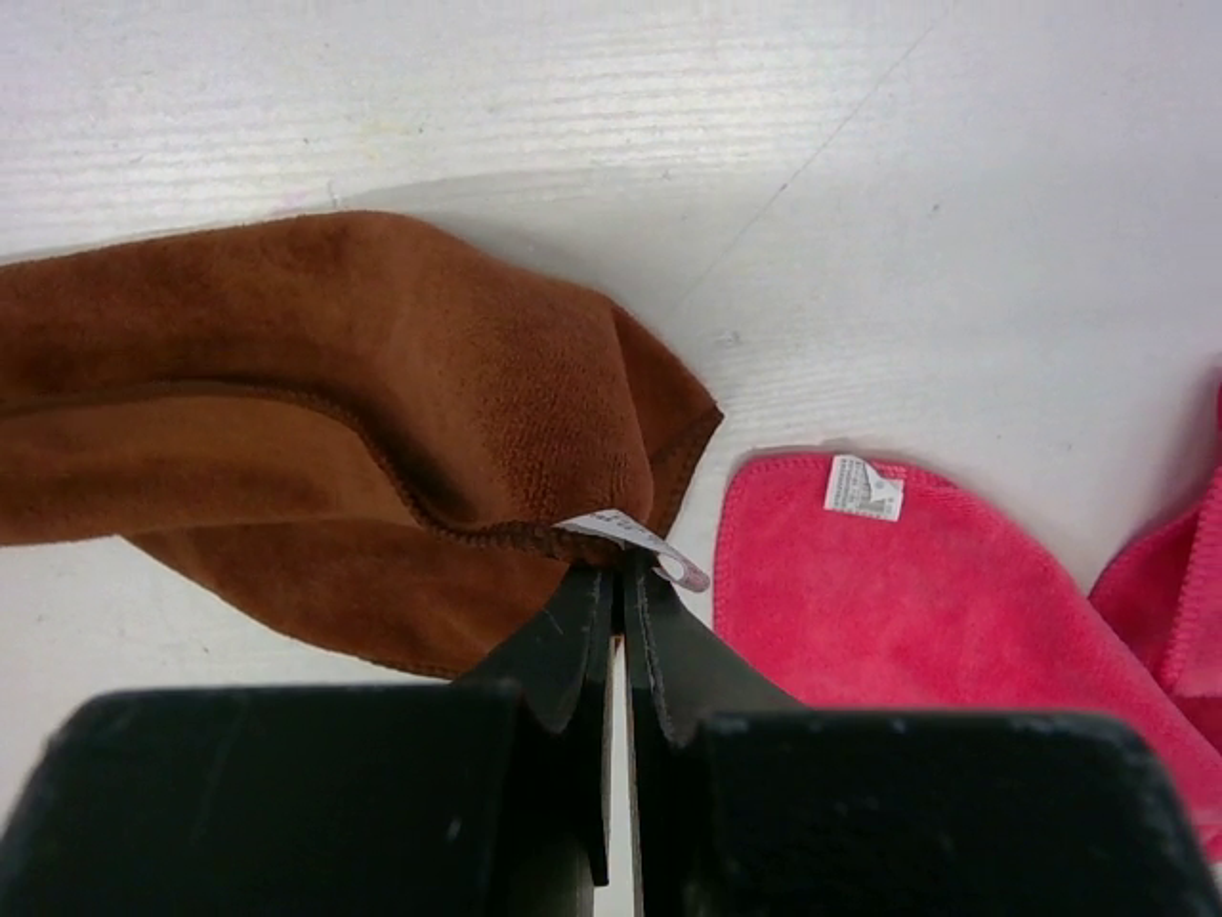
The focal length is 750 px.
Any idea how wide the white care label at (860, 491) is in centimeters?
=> 1.7cm
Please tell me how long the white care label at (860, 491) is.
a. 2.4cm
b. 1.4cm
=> a
